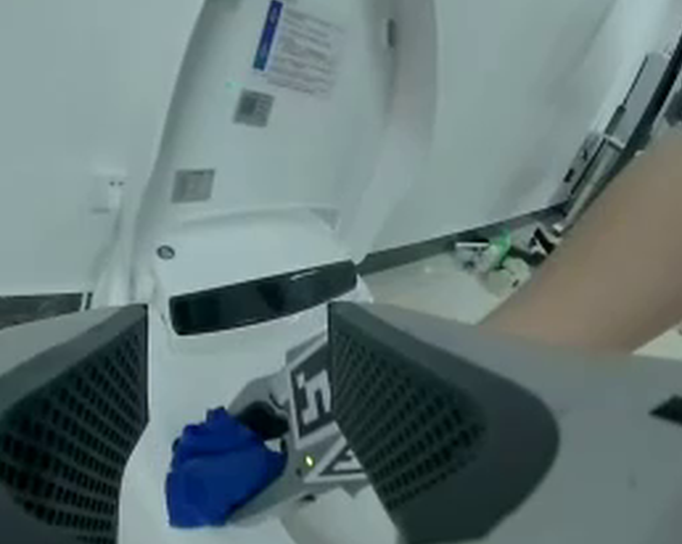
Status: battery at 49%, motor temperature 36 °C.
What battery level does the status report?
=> The battery is at 49%.
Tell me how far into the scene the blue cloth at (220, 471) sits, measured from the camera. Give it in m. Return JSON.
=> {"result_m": 0.329}
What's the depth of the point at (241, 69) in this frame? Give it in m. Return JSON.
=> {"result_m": 0.373}
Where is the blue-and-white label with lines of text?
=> On the raised toilet lid
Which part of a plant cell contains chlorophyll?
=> The chloroplasts
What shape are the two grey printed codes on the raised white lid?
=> They are roughly square.
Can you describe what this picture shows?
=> A robotic gripper holds a bunched-up blue cloth over a white toilet with its lid raised, with an arm at the right and some clutter on the floor behind.
